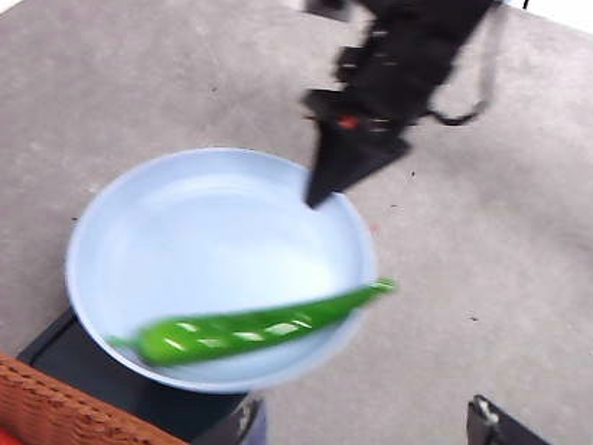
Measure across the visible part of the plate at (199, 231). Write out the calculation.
Real span ≈ 20.9 cm
Edges: (67, 270), (375, 270)
Span in the image = 375 - 67 = 308 px
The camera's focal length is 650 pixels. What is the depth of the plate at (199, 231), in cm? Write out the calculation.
Depth = focal length · real span / span in the image = 650 · 20.9 / 308 = 44.1 cm
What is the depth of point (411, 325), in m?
0.565
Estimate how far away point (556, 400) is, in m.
0.535
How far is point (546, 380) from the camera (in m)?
0.546
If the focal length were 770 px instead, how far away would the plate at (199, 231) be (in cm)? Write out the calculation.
Depth = focal length · real span / span in the image = 770 · 20.9 / 308 = 52.2 cm
